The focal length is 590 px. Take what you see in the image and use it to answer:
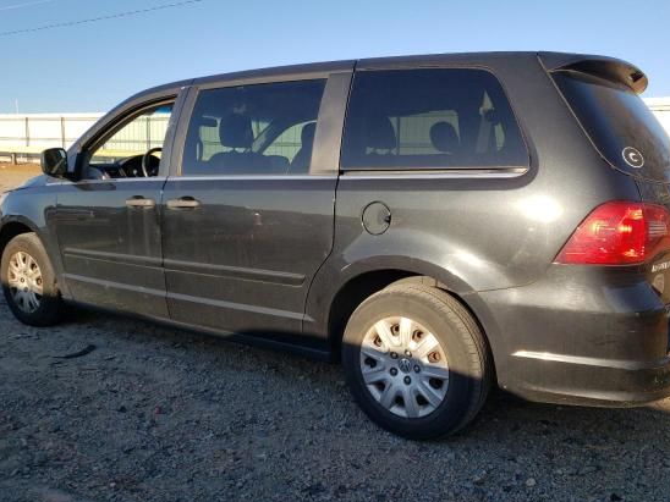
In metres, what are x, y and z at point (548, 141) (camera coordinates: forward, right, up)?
(2.54, 0.93, 0.48)

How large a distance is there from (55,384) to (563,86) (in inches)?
128

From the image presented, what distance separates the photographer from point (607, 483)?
8.29 feet

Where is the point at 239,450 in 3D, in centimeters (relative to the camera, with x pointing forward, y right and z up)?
(282, -46, -95)

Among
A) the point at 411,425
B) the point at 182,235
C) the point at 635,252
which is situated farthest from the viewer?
the point at 182,235

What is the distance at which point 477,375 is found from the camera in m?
2.68

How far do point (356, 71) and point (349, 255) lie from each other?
1.03 metres

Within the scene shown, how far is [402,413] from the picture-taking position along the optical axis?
114 inches

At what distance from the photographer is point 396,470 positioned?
2.63 m

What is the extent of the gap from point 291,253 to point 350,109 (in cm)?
84

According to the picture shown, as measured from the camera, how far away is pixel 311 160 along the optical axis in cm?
323

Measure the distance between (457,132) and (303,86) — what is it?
1037 mm

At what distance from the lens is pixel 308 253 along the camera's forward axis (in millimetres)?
3130

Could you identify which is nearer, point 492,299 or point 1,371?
point 492,299

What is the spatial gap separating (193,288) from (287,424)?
1078 millimetres

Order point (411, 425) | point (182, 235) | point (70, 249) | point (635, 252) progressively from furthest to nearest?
point (70, 249), point (182, 235), point (411, 425), point (635, 252)

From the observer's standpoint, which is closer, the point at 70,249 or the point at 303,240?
the point at 303,240

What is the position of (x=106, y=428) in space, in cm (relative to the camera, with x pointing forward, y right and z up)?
(304, -116, -90)

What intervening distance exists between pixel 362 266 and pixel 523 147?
0.94 m

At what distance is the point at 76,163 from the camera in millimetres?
4436

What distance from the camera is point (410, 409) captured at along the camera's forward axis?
287 cm

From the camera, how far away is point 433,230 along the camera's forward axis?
8.99 feet

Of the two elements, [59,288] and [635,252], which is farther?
[59,288]
